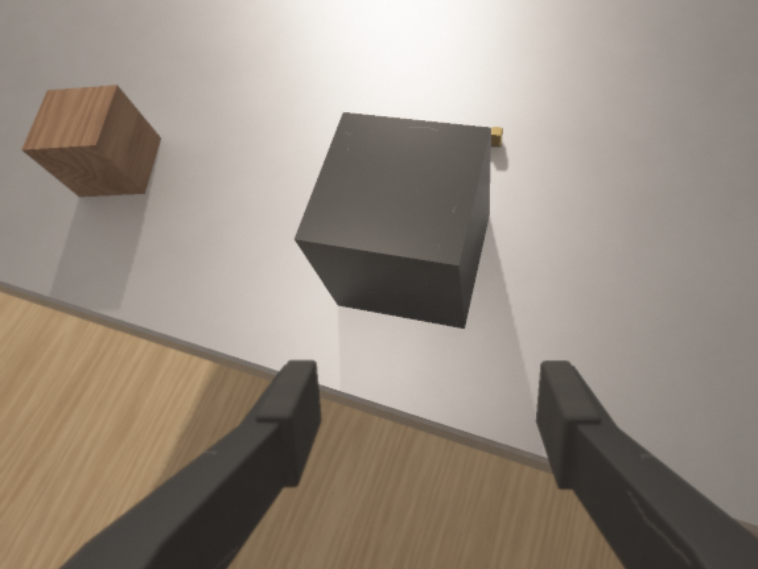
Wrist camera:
Please give the horizontal and the vertical move that line up the jaws with the block near [93, 141].
To point right at the block near [93, 141], I need to shift 16.6 cm to the left and 4.9 cm up.
Does pointing the jaws straight at the cube near [400, 217] require an upward or a downward shift in the gripper camera image?
To be aimed dead at the cube near [400, 217], I should move in my camera view up.
Where does the cube near [400, 217] sit, left or right, with respect to the gripper?
To reach the cube near [400, 217], the hand has to go left.
How far to the left or right of where the gripper is pointing is point [279, 3]?
Compared with the fingertips, point [279, 3] sits off to the side by 10.3 cm to the left.
If I wanted my jaws lined up with point [499, 85], how far would I slide sideways?
Taken left-right from the claw, point [499, 85] is located 3.9 cm to the right.
Looking at this photo, what's the depth of the block near [93, 141]?
In this image, the depth of the block near [93, 141] is roughly 25.0 cm.
To aim at point [279, 3], must I shift up or down in what my camera sees?
To aim directly at point [279, 3], the end effector must shift, in its own camera frame, up.
tcp to the cube near [400, 217] along the approach axis, how far
For the fingertips to be even with the cube near [400, 217], the arm must advance 7.7 cm.
